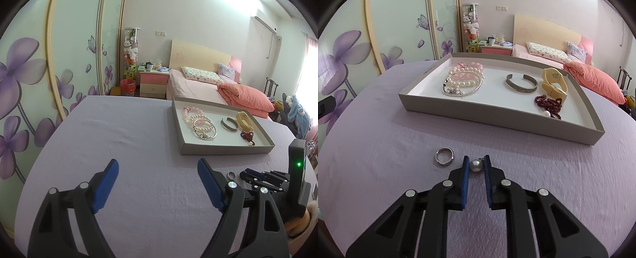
[request] So how far is the pink bed @ (199, 85) from the nightstand @ (154, 83)?
[reply] 0.72 m
[request] Quick one: depth of the pink bed @ (199, 85)?
[reply] 1.53 m
[request] Camera distance of pixel (245, 72)?
[reply] 1.99 m
[request] How far would I have to move to get from the lilac cloth @ (119, 129) to pixel (232, 95) in a straight line?
[reply] 1.36 m
[request] Depth-wise, which is further back, the nightstand @ (154, 83) or the lilac cloth @ (119, 129)?
[reply] the nightstand
[request] What's the spatial distance between pixel (245, 72) and pixel (145, 176)?
[reply] 2.97 m
[request] Does pixel (101, 94) lie farther from the camera than pixel (145, 176)? Answer yes or no.
[reply] yes
[request] What's the front-to-back distance from pixel (253, 151) to pixel (232, 95), relative to the camera?
[reply] 0.92 m
